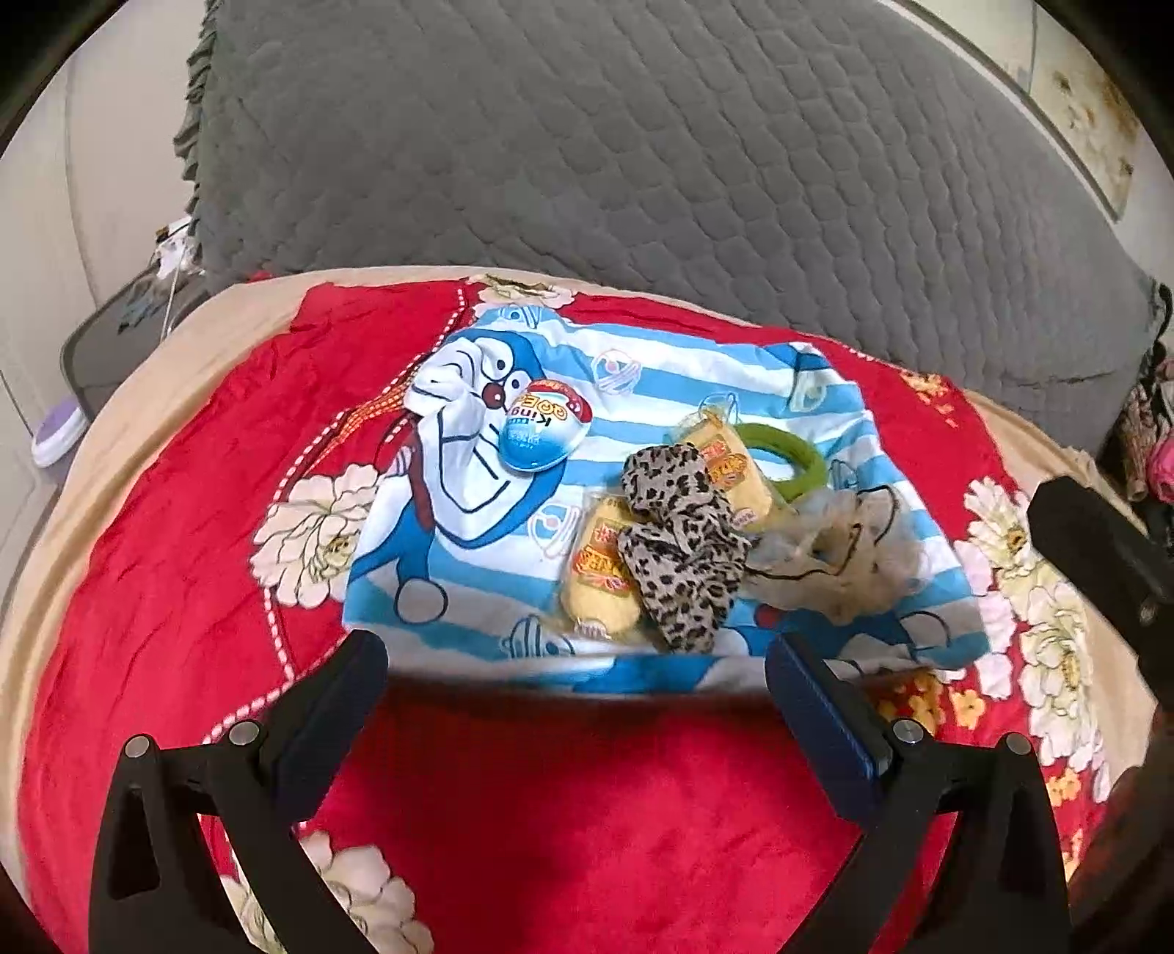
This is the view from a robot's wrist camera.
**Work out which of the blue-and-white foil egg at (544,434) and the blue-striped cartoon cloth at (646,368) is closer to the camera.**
The blue-and-white foil egg.

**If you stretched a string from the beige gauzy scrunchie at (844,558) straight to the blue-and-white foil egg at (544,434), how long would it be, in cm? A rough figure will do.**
About 18 centimeters.

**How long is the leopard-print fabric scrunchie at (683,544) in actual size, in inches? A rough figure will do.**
About 4 inches.

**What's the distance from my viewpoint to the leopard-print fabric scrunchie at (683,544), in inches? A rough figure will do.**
About 8 inches.

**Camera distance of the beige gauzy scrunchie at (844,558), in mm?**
About 208 millimeters.

